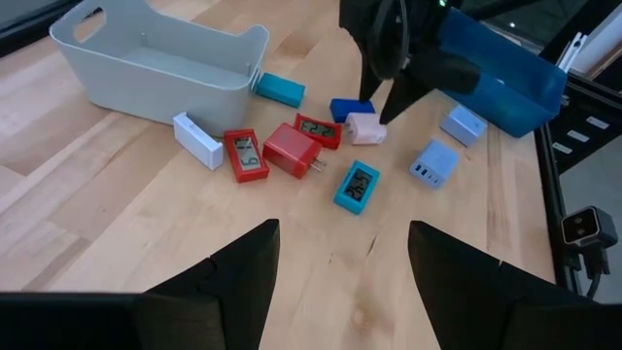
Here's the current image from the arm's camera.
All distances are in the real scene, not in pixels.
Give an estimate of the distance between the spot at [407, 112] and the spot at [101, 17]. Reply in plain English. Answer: 18.8 inches
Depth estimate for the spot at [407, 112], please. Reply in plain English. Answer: It's roughly 19.8 inches from the lens.
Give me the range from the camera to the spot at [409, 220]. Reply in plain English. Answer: It's roughly 14.9 inches from the lens.
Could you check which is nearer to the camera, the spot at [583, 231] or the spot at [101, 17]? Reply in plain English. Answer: Closer: the spot at [583, 231]
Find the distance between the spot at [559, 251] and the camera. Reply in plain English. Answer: It's roughly 15.9 inches from the lens.
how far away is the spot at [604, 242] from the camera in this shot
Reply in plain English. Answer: About 14.5 inches.
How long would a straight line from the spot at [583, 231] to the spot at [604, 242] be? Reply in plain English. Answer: I get 0.9 inches.
